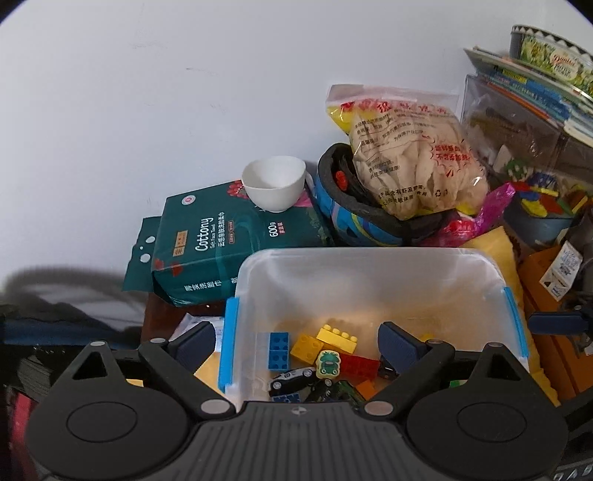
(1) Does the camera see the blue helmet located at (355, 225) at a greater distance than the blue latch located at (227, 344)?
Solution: yep
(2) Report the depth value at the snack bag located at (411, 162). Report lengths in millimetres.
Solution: 360 mm.
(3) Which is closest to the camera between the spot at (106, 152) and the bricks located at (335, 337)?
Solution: The bricks located at (335, 337) sits closer.
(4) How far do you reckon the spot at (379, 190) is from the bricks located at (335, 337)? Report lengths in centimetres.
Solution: Just about 21.1 cm.
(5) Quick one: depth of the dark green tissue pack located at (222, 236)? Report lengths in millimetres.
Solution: Approximately 399 mm.
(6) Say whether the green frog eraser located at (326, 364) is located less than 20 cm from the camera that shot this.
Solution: nope
